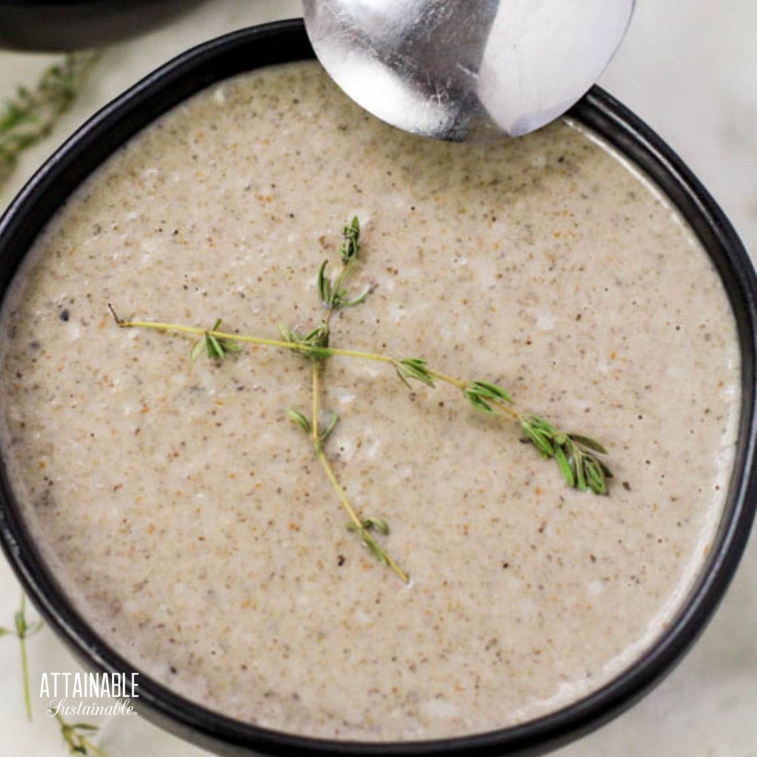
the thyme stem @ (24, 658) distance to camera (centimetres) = 35
